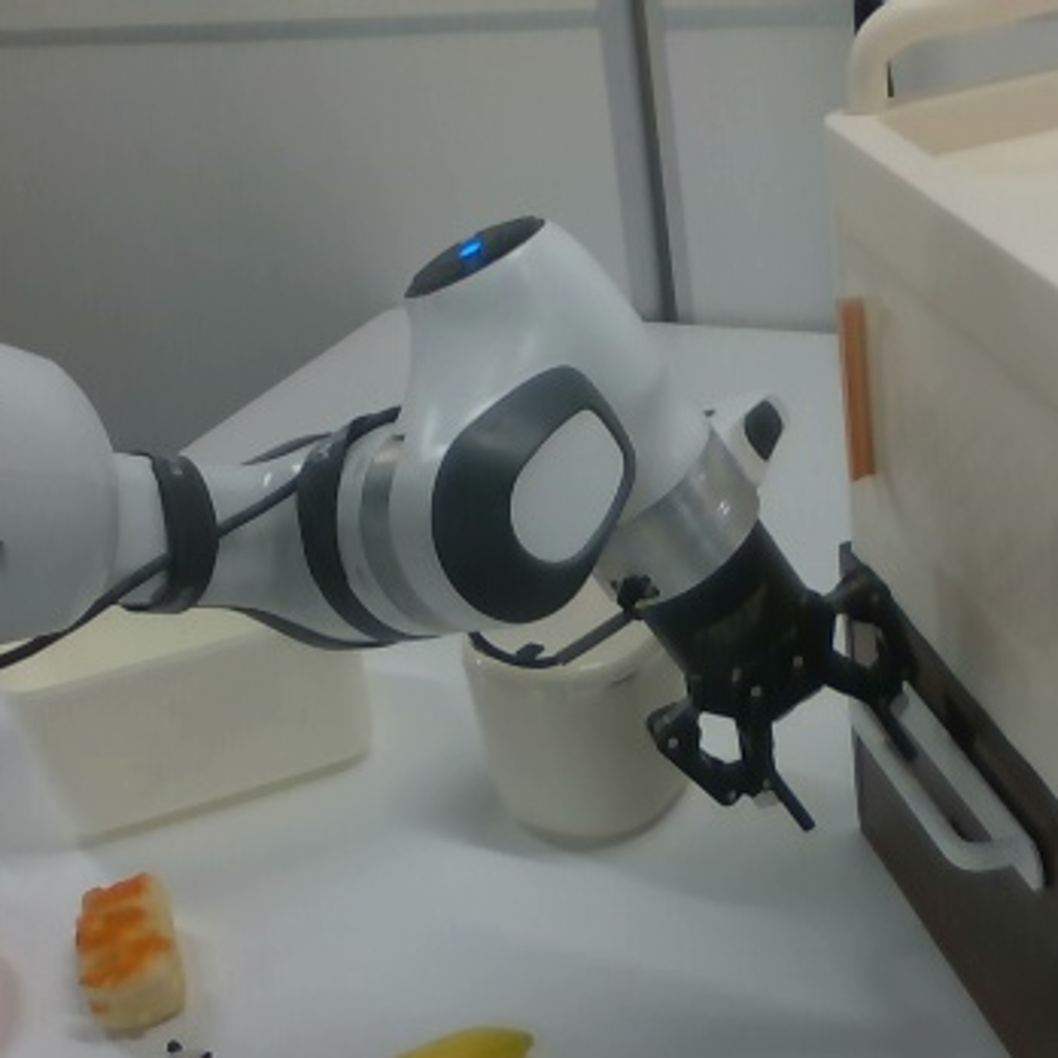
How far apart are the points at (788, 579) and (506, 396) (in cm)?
19.2
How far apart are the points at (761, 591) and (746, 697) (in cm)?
6.5
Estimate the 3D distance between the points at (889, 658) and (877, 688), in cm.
1.7
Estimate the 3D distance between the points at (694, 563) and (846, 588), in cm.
11.1
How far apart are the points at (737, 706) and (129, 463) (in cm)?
32.5
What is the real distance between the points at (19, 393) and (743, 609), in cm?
37.6
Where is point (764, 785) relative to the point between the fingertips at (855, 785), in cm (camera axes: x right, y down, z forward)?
-5.1, -0.1, -3.1
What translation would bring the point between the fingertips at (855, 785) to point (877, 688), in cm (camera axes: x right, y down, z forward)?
0.5, -5.1, -4.0
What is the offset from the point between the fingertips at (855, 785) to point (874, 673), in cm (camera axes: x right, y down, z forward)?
0.6, -5.9, -2.9
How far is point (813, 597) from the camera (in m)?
0.91
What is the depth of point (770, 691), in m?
0.92
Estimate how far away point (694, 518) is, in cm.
83.3
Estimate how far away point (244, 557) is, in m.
0.80
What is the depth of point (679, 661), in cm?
89.8
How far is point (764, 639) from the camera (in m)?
0.88
